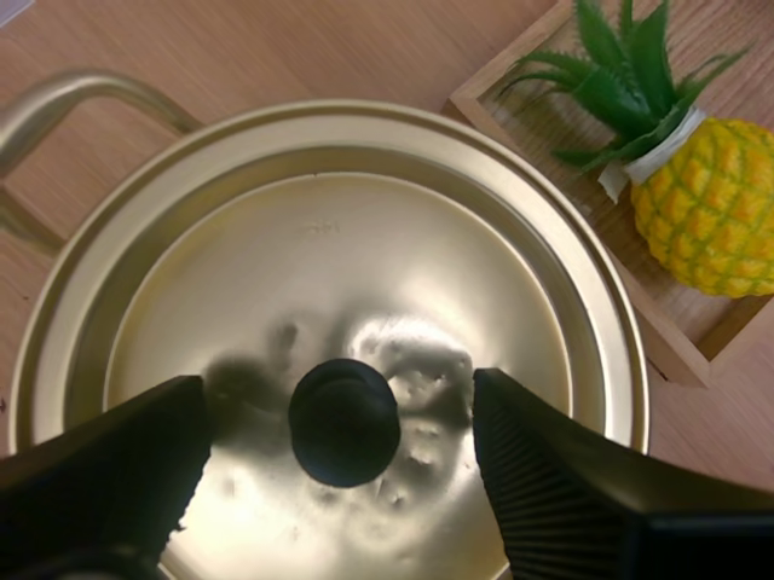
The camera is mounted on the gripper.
Prompt: Is the breadth of the black knob @ column 342, row 416 smaller than 0.01 m?
a: No b: Yes
Response: a

Prompt: quick check: the black knob @ column 342, row 416 or the gold-coloured metal lid @ column 305, row 235 closer to cam?
a: the gold-coloured metal lid b: the black knob
Response: b

